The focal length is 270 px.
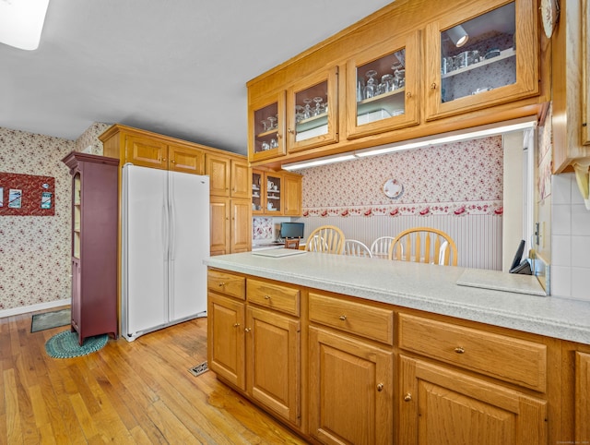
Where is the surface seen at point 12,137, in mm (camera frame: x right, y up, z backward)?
(-3522, 1063, -3402)

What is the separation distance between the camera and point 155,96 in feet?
8.26

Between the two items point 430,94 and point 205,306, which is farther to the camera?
point 205,306

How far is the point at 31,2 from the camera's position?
4.59ft

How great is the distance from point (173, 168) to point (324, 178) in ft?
8.37

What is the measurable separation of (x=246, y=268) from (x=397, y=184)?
118 inches

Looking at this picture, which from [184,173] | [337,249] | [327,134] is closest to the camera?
[327,134]

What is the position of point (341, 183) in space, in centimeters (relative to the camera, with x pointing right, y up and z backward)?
(79, 66, -462)

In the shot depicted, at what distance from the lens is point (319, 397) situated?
134cm

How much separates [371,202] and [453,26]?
3.01m

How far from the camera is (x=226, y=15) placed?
1.55 metres

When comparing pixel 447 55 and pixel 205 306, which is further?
pixel 205 306

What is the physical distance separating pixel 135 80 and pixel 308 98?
1.46 meters

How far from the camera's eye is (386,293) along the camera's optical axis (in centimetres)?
110

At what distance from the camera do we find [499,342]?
0.87 m

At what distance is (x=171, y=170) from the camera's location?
3240 mm

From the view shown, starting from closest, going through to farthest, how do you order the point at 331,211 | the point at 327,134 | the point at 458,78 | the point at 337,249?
1. the point at 458,78
2. the point at 327,134
3. the point at 337,249
4. the point at 331,211

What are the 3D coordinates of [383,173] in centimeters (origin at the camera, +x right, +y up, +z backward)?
(133, 74, -409)

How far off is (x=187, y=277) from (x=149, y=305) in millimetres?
472

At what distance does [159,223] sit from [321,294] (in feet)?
7.49

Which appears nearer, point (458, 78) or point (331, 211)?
point (458, 78)

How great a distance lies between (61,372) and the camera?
2156 millimetres

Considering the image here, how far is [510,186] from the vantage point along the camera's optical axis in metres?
2.65
